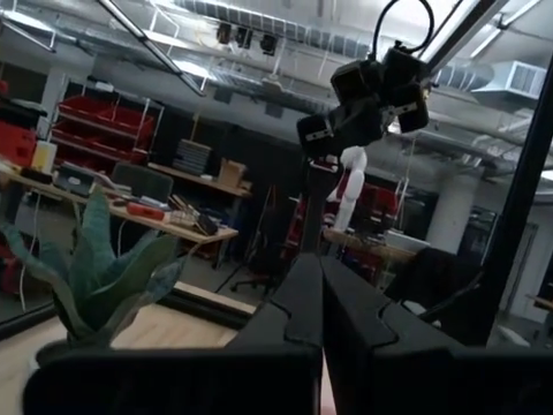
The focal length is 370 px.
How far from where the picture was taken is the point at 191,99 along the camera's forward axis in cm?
545.2

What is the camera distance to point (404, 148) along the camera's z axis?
4916mm

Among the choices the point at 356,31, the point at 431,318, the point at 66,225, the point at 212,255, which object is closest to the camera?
the point at 431,318

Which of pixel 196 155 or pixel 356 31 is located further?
pixel 196 155

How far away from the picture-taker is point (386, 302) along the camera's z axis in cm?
7.3

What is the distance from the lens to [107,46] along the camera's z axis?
211.71 inches

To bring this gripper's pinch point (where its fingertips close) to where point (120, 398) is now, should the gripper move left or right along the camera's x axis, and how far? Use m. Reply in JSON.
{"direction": "left", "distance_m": 0.028}

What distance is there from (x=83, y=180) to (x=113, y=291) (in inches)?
94.17

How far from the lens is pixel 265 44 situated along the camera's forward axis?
4732mm

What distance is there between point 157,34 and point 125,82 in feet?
3.516

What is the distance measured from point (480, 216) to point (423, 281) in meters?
2.741

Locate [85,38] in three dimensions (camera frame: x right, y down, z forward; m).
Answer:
(-2.712, -2.400, 5.347)

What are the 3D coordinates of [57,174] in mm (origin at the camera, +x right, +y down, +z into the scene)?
(-1460, -218, 2500)

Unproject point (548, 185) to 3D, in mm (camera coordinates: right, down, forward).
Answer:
(3535, -291, 4722)

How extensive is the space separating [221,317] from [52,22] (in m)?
6.073

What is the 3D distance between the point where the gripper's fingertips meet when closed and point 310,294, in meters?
0.031

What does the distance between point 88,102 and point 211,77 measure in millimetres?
1839

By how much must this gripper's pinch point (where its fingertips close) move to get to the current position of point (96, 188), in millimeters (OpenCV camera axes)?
(-219, -42, 321)

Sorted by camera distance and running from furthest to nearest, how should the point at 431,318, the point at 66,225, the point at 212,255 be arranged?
the point at 212,255, the point at 66,225, the point at 431,318

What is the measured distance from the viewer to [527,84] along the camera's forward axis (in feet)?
11.647

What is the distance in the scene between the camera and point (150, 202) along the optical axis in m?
2.951

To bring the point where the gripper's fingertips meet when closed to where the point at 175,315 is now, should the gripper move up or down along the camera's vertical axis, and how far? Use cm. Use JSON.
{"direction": "down", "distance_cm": 20.7}

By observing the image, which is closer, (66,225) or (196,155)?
(66,225)

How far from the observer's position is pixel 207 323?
78.7cm

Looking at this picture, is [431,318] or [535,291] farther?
[535,291]

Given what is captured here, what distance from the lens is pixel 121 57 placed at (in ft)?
18.081

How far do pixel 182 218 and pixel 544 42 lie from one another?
3.681m
